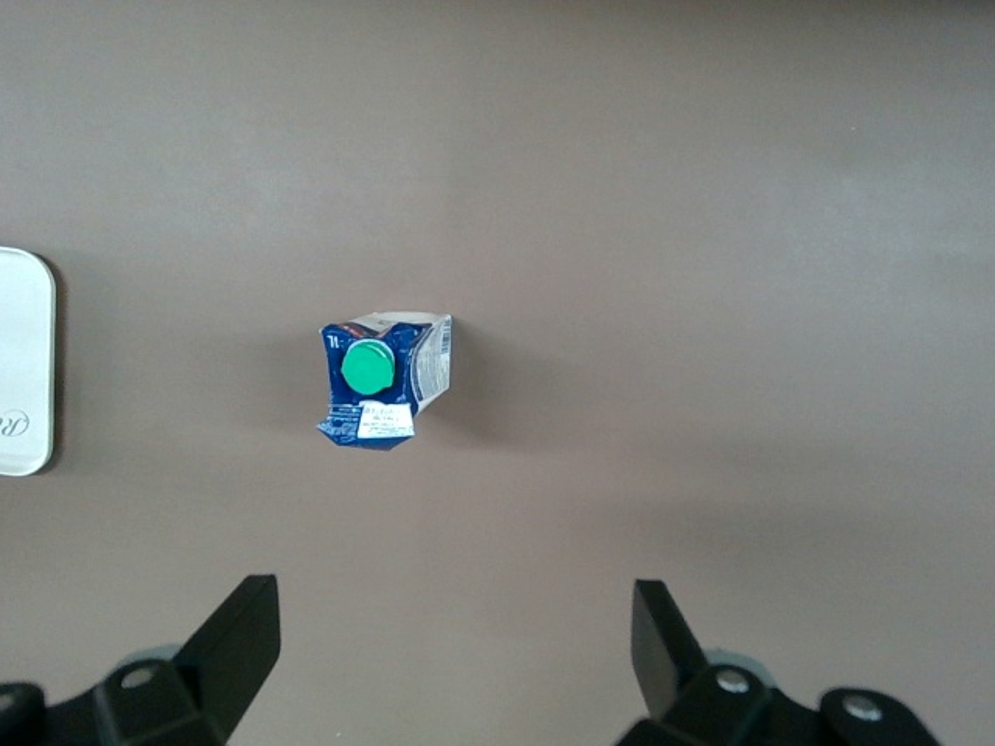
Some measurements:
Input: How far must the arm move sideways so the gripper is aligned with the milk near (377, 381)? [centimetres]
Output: About 6.3 cm left.
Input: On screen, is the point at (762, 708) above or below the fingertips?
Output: In the image, the point at (762, 708) is below the fingertips.
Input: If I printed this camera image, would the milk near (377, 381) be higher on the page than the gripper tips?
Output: Yes.
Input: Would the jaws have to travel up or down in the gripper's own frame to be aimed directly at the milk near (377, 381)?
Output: It's up.
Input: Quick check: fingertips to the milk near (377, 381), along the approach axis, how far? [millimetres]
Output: 209 mm forward.
